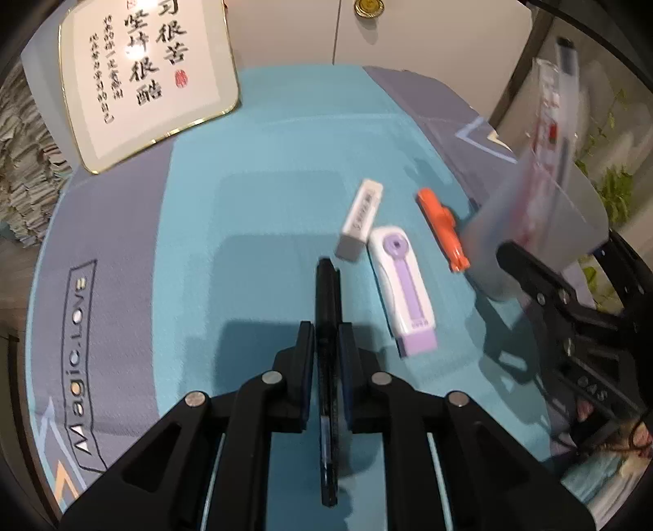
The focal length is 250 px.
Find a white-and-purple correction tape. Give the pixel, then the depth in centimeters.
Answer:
(404, 290), 13.0 centimeters

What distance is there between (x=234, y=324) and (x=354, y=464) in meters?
0.10

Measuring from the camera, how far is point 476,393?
11.7cm

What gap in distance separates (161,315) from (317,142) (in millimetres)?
180

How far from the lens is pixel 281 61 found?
412 millimetres

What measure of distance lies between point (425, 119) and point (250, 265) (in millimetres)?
254

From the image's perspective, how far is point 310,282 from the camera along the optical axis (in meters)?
0.14

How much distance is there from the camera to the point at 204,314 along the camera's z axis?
0.421 ft

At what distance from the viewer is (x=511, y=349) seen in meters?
0.13

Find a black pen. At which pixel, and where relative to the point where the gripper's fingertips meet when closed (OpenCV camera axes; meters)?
(327, 311), offset (0.000, -0.013, -0.006)

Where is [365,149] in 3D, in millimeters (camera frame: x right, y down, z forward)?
(32, -102, 199)

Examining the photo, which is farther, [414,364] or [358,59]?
[358,59]

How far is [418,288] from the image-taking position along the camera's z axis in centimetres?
13.2

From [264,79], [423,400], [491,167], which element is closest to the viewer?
[423,400]

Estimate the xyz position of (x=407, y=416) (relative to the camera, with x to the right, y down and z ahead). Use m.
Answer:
(0.022, 0.042, 0.059)

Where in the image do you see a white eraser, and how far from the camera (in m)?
[361,217], 0.154 m

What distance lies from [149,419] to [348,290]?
5.58 inches

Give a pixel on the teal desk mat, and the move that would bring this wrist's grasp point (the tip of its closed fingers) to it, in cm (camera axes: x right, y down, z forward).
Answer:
(265,143), offset (-5.3, -14.1, 6.3)

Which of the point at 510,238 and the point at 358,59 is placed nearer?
the point at 510,238

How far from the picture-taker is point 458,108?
0.905ft

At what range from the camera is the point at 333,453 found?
0.10 metres
